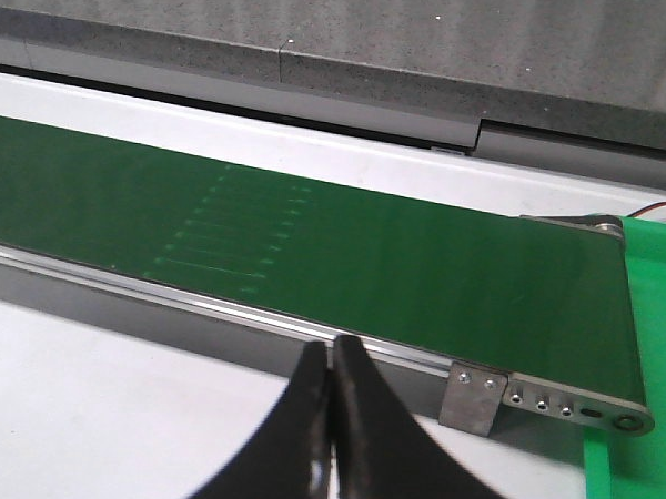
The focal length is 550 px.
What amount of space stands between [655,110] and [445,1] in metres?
0.311

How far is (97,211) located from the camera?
42.6 centimetres

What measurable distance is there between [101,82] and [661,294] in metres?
0.663

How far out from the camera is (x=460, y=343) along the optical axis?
34.9 cm

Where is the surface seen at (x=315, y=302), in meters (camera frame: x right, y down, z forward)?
(-0.012, 0.035, 0.369)

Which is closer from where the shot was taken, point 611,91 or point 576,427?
point 576,427

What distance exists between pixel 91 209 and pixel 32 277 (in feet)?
0.259

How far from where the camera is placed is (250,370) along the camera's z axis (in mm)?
411

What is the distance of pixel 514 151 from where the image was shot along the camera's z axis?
1.995 feet

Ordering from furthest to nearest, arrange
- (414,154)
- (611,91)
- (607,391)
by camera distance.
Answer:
(414,154) > (611,91) > (607,391)

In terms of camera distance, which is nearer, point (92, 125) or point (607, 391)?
point (607, 391)

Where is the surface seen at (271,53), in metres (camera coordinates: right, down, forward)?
(-0.067, -0.213, 0.587)

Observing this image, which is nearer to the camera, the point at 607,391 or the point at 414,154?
the point at 607,391

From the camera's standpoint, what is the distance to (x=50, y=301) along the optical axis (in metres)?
0.446

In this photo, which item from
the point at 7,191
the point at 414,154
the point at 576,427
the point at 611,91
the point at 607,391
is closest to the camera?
the point at 607,391

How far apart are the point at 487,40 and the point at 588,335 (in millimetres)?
399

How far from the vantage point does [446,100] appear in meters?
0.570

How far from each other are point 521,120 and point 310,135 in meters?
0.238

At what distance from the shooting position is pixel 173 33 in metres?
0.610

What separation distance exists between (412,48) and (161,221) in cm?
34.9

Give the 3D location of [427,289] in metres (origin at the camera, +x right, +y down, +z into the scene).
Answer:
(0.066, 0.028, 0.381)

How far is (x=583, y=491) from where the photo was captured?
0.354 metres

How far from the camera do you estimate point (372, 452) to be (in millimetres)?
73
